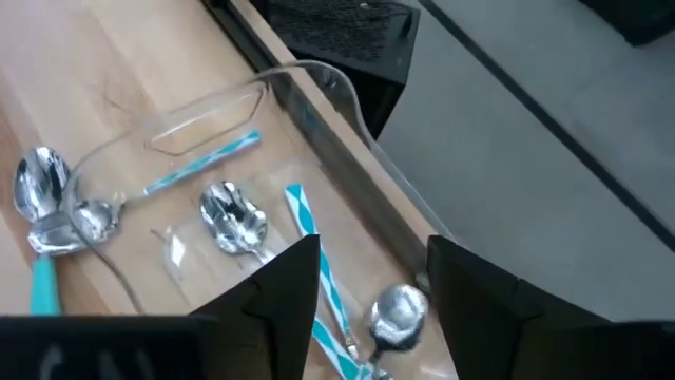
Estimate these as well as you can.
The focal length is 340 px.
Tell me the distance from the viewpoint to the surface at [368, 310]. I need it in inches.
10.4 inches

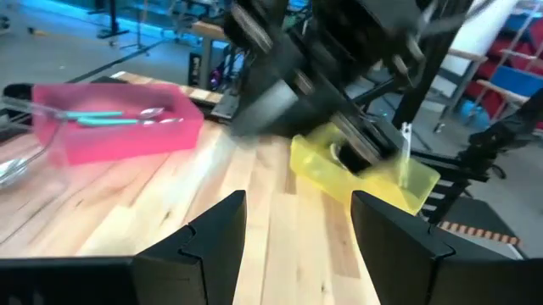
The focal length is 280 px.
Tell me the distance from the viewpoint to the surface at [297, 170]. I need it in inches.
21.5 inches

